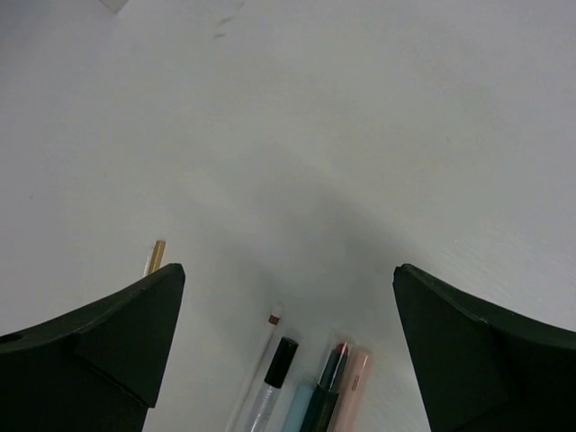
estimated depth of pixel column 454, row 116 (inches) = 10.8
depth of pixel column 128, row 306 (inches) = 3.9
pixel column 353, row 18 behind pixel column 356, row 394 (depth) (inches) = 2.6
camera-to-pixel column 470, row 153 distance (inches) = 10.4
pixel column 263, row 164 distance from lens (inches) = 12.2
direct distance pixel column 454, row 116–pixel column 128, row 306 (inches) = 10.5
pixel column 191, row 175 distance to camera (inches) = 12.8
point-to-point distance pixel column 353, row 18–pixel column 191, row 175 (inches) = 8.0
